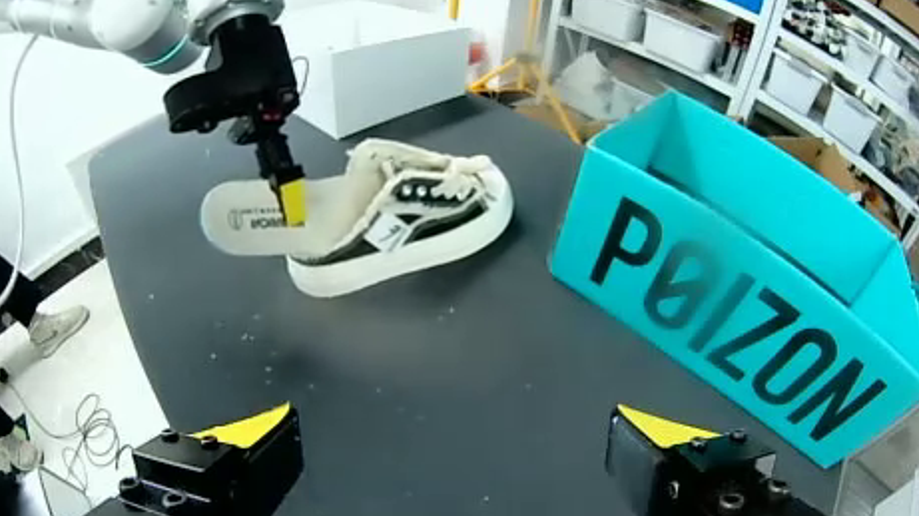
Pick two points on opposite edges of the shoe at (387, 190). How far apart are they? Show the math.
Physical size ~ 14.1 cm
Endpoints: (372, 139), (412, 271)
Size in the image = sqrt((412 - 372)**2 + (271 - 139)**2) = 138 px
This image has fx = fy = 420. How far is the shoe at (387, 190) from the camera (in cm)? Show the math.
Depth = focal length * physical size / size in the image = 420 * 14.1 / 138 = 42.9 cm
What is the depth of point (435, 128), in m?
0.651
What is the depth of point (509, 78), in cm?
231.7
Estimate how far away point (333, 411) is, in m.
0.313
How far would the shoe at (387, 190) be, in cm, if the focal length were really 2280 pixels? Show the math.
Depth = focal length * physical size / size in the image = 2280 * 14.1 / 138 = 233.0 cm
